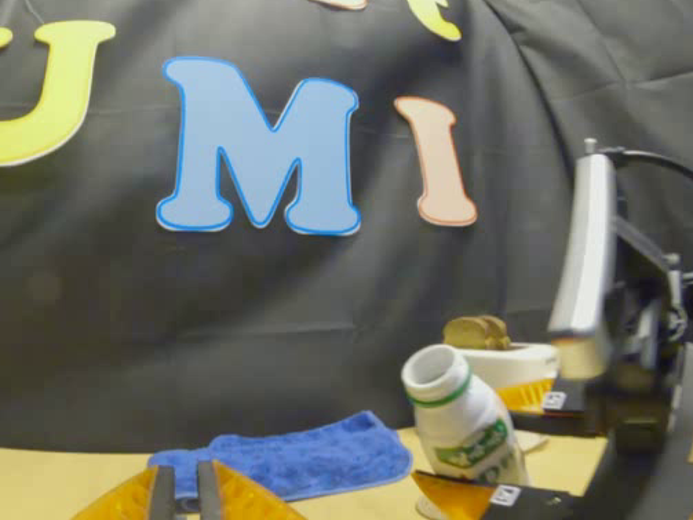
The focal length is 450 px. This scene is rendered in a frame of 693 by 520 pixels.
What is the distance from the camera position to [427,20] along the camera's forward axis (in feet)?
3.119

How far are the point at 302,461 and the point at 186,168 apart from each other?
487mm

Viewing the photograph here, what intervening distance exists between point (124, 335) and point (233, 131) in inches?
15.25

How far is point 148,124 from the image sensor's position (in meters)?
0.585

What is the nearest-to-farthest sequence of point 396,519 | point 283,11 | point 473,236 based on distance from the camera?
point 396,519, point 283,11, point 473,236

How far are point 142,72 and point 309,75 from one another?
294 millimetres

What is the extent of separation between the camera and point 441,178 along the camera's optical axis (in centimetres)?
86.9

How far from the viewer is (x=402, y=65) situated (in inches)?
34.17

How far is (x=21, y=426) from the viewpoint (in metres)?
0.473

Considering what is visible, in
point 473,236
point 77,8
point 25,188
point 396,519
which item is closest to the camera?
point 396,519

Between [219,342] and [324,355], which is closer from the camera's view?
[219,342]

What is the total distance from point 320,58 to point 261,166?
0.293 metres

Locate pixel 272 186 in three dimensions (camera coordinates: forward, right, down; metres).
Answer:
(0.676, -0.111, -0.128)

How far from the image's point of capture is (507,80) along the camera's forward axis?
101.1cm

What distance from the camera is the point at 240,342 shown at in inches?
25.17

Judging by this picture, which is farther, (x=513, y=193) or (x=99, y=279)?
(x=513, y=193)

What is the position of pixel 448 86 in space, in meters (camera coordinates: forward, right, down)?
(0.936, 0.265, -0.435)

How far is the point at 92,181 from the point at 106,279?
0.161m

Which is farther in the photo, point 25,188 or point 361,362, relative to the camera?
point 361,362

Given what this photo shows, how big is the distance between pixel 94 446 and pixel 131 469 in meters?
0.086

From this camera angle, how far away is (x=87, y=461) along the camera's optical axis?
49.4 cm

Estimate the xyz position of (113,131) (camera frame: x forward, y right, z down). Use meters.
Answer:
(0.558, -0.322, -0.218)

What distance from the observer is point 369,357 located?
74.5 cm
